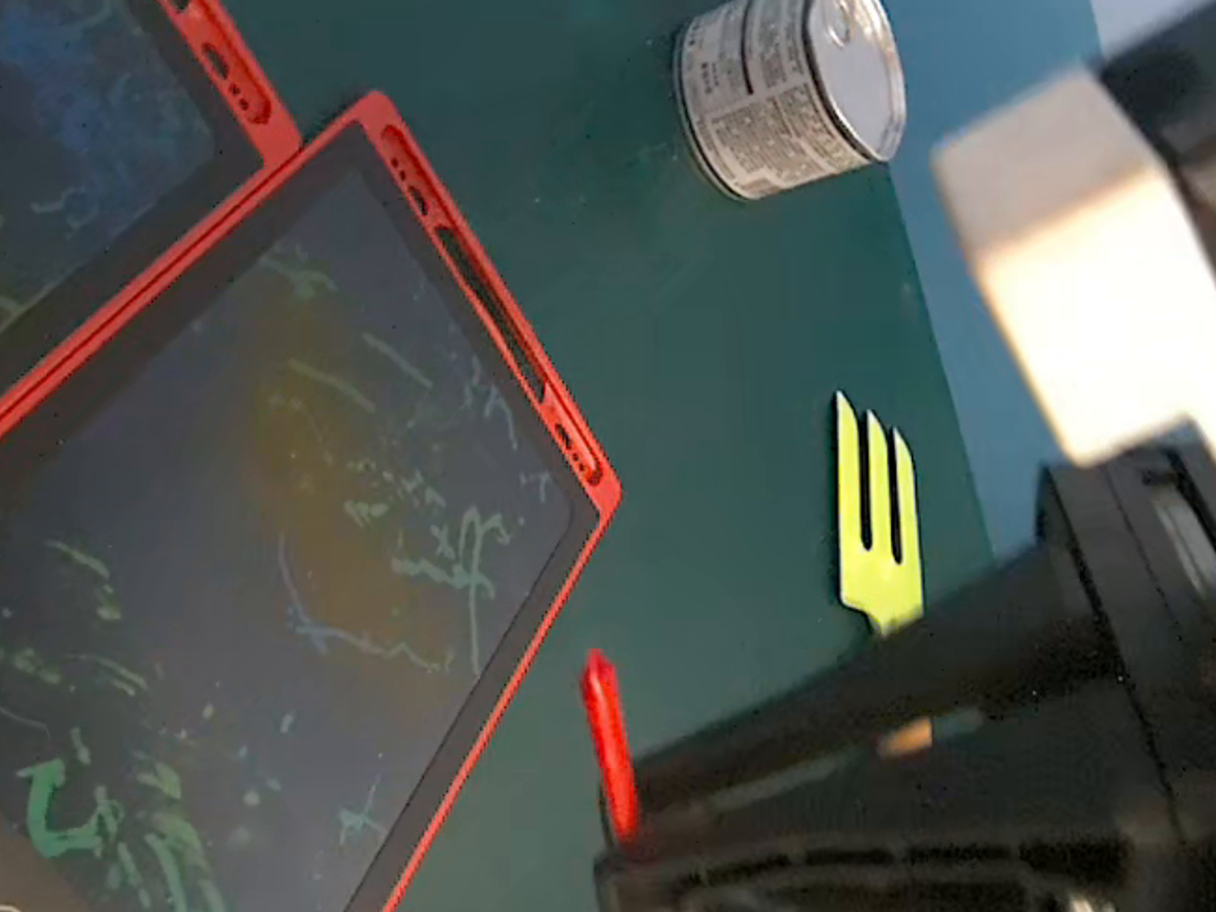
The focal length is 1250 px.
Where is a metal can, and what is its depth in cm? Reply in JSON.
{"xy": [791, 73], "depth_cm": 44.4}
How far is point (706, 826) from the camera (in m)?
0.184
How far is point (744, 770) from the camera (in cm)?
18.9
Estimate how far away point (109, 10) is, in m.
0.286
